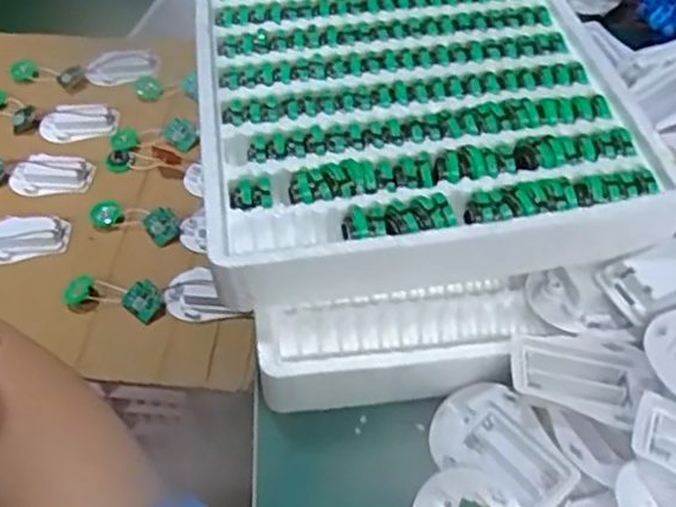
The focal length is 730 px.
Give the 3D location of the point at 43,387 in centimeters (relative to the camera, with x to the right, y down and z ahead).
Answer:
(-15.0, 6.9, 37.0)

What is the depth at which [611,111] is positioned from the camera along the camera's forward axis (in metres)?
0.426

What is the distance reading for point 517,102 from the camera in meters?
0.428

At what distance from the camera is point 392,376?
1.231 ft

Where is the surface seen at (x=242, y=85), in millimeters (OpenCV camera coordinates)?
(-60, -104, 452)

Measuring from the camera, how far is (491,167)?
40.4cm

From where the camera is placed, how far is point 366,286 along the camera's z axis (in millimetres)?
373

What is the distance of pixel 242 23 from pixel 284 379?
0.256 meters

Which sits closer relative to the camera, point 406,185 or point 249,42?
point 406,185

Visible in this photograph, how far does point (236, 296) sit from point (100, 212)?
0.339 m

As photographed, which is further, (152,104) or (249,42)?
(152,104)

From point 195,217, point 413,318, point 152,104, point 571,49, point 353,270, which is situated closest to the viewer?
point 353,270

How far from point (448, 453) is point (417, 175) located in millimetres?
148

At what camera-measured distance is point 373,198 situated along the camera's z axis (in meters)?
0.390

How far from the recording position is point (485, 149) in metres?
0.409

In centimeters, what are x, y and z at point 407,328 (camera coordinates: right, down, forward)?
(3.9, 4.2, 41.0)

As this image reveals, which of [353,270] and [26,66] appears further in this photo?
[26,66]

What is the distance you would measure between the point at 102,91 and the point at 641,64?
1.785 feet

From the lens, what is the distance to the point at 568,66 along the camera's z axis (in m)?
0.456

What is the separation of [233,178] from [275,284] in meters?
0.076

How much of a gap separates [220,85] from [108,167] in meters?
0.298

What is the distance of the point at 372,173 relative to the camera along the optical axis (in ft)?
1.315

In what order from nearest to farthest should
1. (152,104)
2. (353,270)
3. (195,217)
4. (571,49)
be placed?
(353,270)
(571,49)
(195,217)
(152,104)
